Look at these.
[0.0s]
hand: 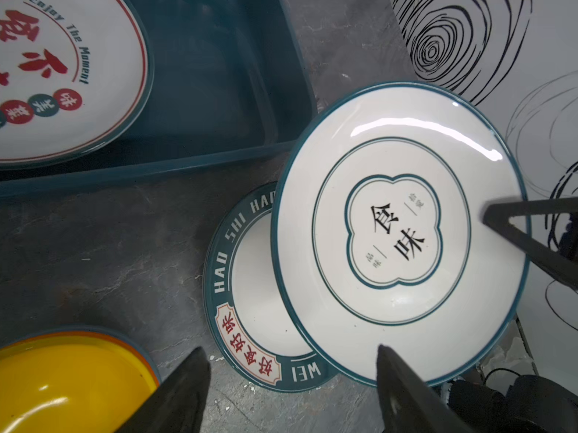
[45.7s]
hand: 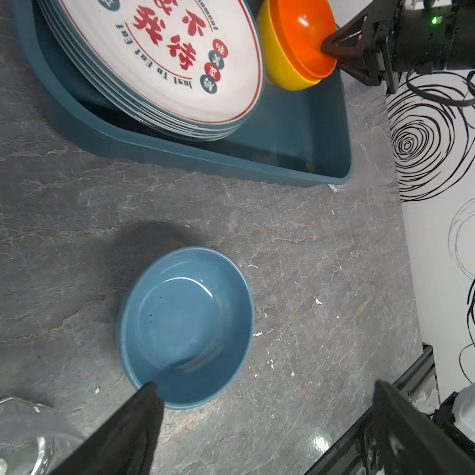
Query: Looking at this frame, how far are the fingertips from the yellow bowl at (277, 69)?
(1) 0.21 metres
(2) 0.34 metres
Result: 2
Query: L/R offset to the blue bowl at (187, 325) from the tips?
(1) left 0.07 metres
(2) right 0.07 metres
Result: 1
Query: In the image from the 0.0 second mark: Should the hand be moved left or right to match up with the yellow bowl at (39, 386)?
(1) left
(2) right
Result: 1
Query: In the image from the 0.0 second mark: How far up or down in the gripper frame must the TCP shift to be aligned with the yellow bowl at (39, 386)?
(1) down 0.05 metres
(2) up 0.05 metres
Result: 1
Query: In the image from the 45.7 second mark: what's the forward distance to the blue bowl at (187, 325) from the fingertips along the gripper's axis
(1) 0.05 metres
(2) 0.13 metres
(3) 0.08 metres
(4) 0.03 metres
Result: 2
